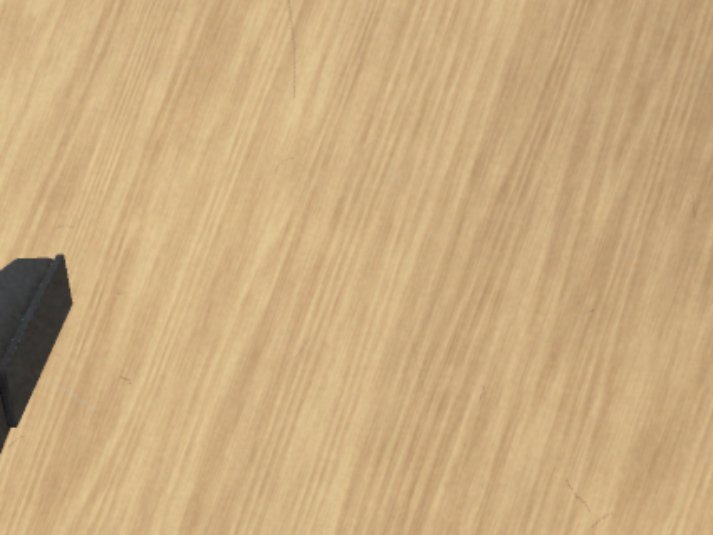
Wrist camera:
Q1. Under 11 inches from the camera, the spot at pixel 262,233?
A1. Yes.

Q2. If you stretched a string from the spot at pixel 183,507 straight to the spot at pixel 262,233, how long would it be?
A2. 2.3 inches.

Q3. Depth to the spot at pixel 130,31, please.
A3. 8.7 inches.

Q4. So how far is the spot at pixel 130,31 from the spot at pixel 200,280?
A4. 2.4 inches.

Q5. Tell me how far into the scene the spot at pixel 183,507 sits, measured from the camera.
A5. 8.3 inches.

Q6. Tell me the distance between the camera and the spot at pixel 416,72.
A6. 8.0 inches.

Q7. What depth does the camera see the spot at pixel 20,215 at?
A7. 8.9 inches.

